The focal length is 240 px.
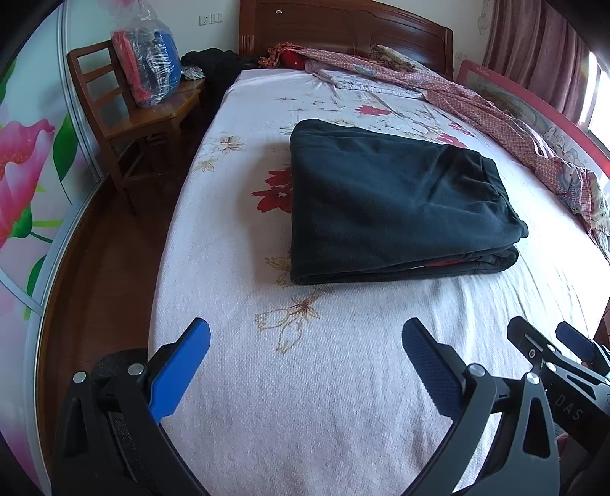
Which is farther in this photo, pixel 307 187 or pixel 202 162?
pixel 202 162

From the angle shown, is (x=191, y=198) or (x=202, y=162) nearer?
(x=191, y=198)

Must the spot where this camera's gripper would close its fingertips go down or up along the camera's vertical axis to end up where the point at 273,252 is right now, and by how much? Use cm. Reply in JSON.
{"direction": "up", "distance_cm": 4.0}

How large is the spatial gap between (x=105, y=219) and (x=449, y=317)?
149.2cm

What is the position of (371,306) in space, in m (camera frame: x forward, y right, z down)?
(0.191, 0.057, 0.042)

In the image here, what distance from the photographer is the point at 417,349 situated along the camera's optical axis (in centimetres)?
9.3

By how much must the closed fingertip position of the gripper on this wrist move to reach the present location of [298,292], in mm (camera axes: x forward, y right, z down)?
(64, -5, -5)

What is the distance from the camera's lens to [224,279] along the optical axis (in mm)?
195

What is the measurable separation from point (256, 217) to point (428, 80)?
1.197 meters

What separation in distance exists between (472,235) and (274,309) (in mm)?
194

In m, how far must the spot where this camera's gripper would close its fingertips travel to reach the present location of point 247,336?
0.062

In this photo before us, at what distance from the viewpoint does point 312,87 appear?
654mm

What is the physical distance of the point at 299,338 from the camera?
0.171m

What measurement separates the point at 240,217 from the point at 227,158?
136 mm

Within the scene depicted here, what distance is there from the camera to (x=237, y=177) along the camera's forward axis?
0.287 m

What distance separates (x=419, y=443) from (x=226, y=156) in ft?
1.353

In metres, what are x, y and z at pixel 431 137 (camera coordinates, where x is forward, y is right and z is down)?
(0.469, 0.315, -0.298)

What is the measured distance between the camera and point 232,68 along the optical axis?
91.0cm

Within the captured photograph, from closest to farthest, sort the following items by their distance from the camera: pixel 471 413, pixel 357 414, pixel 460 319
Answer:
pixel 471 413 → pixel 357 414 → pixel 460 319

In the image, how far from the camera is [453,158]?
0.264 m

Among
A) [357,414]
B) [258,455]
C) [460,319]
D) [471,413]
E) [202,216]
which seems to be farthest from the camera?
[202,216]

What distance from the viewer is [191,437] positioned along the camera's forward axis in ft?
0.379

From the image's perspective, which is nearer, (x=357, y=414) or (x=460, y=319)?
(x=357, y=414)

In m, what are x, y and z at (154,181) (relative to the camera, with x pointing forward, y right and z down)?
(0.785, -0.615, -0.311)

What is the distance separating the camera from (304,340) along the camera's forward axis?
0.559 ft

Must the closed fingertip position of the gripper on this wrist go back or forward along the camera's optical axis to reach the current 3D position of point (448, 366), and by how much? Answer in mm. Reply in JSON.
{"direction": "back", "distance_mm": 63}
